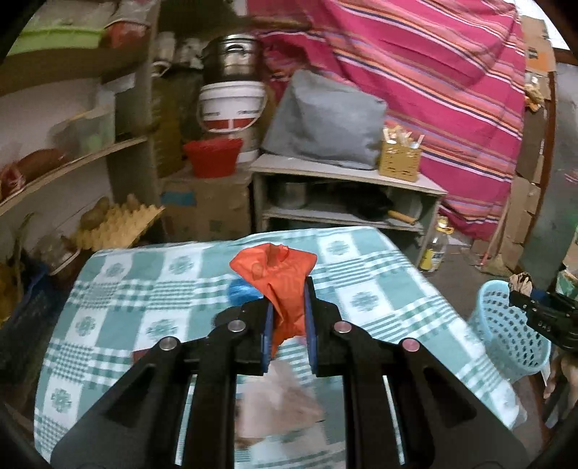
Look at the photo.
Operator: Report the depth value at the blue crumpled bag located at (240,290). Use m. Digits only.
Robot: 0.300
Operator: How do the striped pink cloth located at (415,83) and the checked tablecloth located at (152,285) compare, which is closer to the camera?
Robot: checked tablecloth
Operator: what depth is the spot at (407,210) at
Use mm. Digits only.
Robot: 868
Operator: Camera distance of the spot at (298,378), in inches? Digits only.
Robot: 8.8
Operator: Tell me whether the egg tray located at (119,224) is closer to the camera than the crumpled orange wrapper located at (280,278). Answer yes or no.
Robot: no
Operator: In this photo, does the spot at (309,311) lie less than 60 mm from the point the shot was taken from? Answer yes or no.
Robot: no
